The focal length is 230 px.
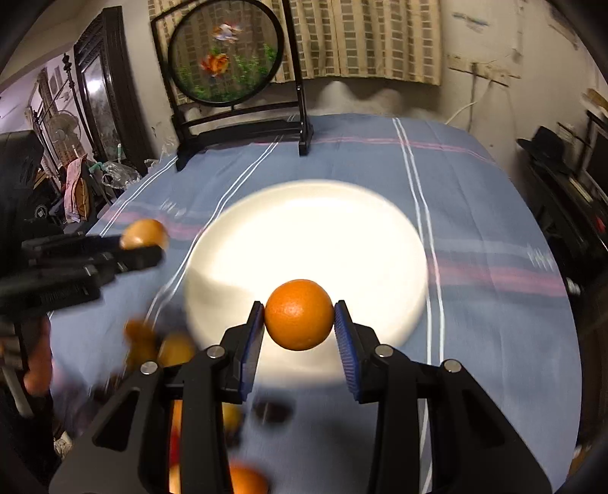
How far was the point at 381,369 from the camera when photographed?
6.8cm

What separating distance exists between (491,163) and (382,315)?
17.83 inches

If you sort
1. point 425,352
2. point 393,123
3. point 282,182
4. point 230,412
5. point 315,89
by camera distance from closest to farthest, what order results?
point 230,412 < point 425,352 < point 282,182 < point 393,123 < point 315,89

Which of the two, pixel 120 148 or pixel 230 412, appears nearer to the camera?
pixel 230 412

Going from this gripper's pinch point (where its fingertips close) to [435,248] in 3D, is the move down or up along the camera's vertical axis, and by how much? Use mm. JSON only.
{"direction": "up", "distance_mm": 37}

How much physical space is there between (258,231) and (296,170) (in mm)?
179

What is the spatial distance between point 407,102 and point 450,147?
675 millimetres

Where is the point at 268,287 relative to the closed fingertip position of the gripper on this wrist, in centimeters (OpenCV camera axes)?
(-3.7, 0.4, 11.6)

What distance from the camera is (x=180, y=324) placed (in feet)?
0.745

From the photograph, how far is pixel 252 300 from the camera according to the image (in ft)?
0.773

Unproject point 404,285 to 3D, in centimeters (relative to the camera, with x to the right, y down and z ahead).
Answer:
(9.8, 3.4, 20.6)

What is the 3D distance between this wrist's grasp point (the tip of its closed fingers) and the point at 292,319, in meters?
0.021

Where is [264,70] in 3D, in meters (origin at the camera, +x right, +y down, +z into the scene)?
(-0.082, -0.396, 0.403)

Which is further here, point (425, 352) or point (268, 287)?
point (268, 287)

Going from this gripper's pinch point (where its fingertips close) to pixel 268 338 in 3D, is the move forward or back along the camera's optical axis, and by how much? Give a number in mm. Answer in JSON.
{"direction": "forward", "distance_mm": 74}

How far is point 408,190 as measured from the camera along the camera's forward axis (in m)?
0.320

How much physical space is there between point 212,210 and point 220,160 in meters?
0.205

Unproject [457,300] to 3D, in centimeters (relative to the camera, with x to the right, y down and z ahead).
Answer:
(15.8, 5.2, 19.5)

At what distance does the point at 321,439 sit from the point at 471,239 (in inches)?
10.85

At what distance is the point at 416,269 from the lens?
8.08 inches

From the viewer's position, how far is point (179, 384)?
60 mm

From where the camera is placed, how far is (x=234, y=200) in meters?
0.372

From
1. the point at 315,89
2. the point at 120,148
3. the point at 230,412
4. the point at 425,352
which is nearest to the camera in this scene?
the point at 230,412

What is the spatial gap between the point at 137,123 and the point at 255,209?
5.330 ft

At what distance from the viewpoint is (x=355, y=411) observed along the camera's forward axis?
14.9cm

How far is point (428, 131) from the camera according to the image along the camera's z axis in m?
0.460

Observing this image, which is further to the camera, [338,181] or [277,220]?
[338,181]
